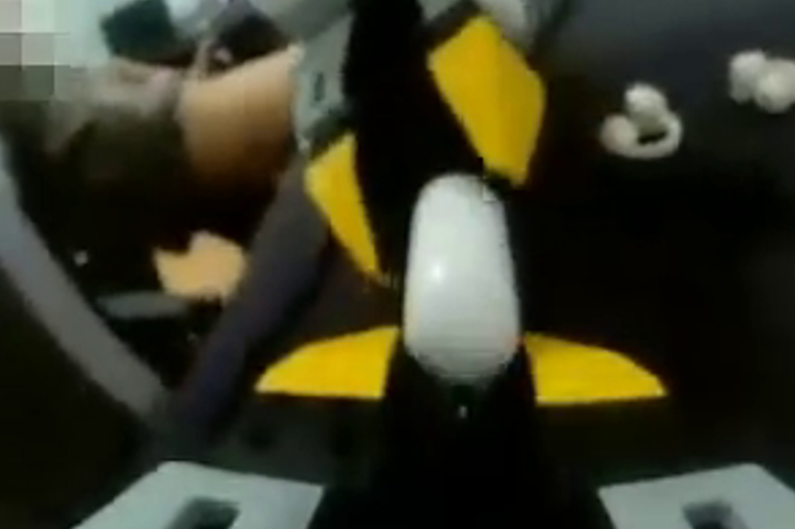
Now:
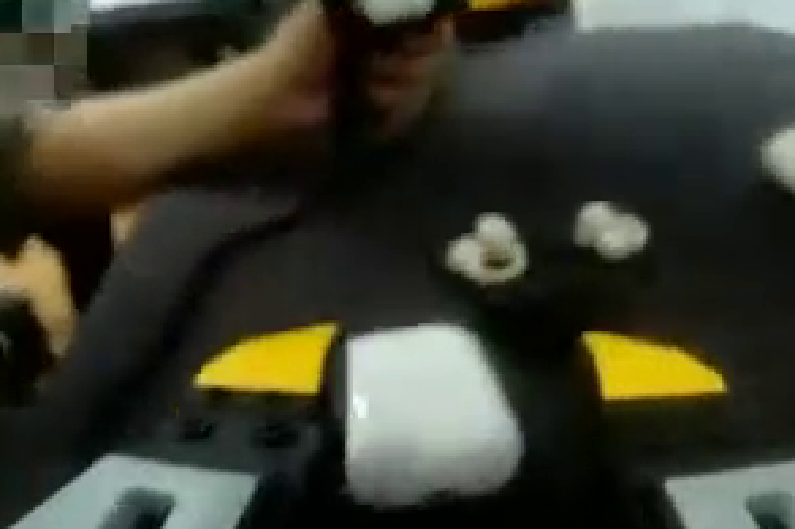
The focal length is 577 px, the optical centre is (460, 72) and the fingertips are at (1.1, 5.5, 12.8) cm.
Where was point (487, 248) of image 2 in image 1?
[639, 124]
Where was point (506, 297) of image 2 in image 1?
[660, 171]
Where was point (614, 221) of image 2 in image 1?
[769, 66]
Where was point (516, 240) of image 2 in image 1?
[668, 109]
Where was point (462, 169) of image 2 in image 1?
[602, 54]
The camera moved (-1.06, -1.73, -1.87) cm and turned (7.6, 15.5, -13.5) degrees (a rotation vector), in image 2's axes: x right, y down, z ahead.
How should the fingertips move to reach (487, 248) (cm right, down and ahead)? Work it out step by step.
Match in image 1: (639, 124)
Lens distortion: too large to triangulate
Depth by eye ≈ 21.6 cm
Right of the camera ≈ 1.0 cm
Down from the camera ≈ 6.8 cm
Offset = (right, down, depth) - fingertips = (1.0, 6.8, 21.6) - (1.1, 5.5, 12.8) = (-0.1, 1.3, 8.8) cm
Between the fingers? no
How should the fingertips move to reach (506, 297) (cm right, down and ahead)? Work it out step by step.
Match in image 1: (660, 171)
Lens distortion: too large to triangulate
Depth by eye ≈ 19.8 cm
Right of the camera ≈ 1.7 cm
Down from the camera ≈ 8.2 cm
Offset = (right, down, depth) - fingertips = (1.7, 8.2, 19.8) - (1.1, 5.5, 12.8) = (0.6, 2.7, 7.0) cm
Between the fingers? no
